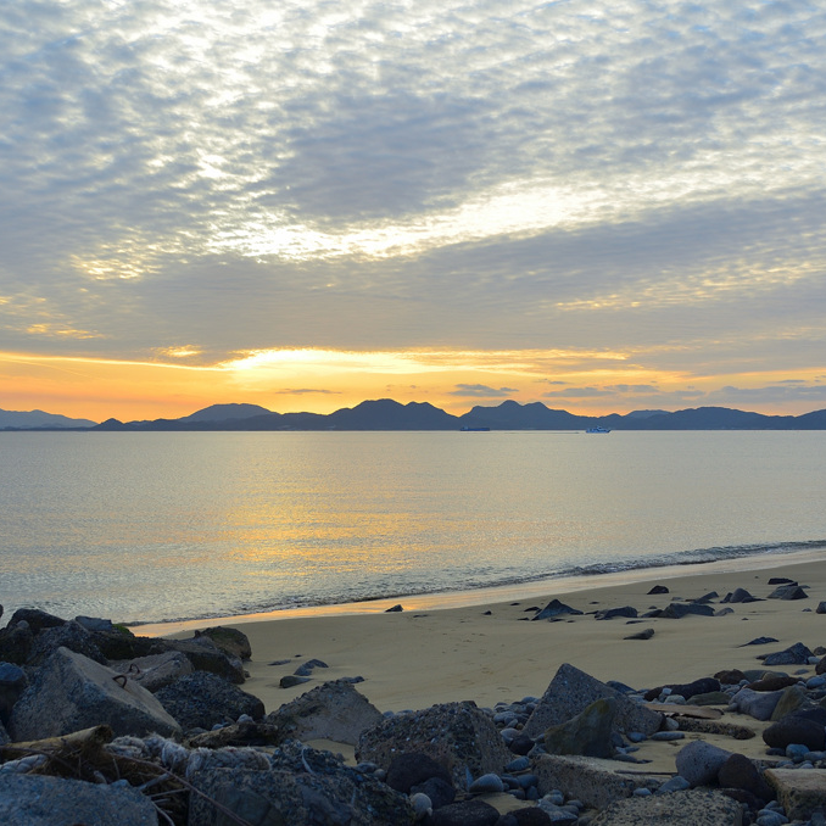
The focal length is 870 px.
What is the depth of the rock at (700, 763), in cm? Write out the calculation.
Edges: (676, 754), (718, 775)
True size ≈ 28.0 cm
Apparent size = √((718 − 676)² + (775 − 754)²) = 47 px
Distance = focal length × true size / apparent size = 870 × 28.0 / 47 = 518.3 cm
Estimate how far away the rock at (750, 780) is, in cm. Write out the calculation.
Edges: (718, 775), (775, 793)
True size ≈ 34.4 cm
Apparent size = √((775 − 718)² + (793 − 775)²) = 60 px
Distance = focal length × true size / apparent size = 870 × 34.4 / 60 = 498.8 cm
